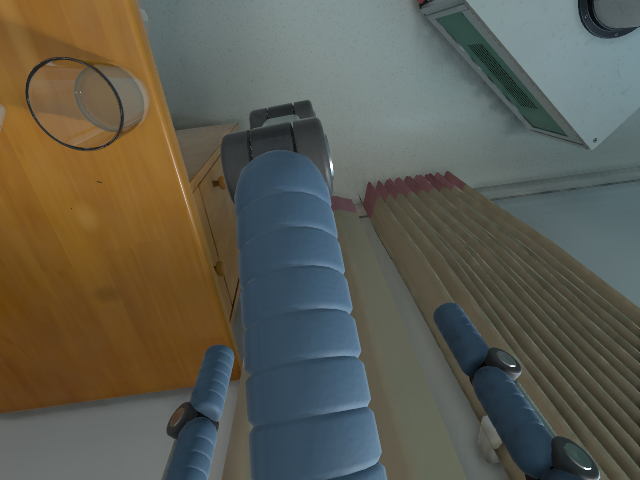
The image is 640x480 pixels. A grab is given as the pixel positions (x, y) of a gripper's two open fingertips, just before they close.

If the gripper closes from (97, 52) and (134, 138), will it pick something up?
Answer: Yes

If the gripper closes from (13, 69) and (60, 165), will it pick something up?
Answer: No

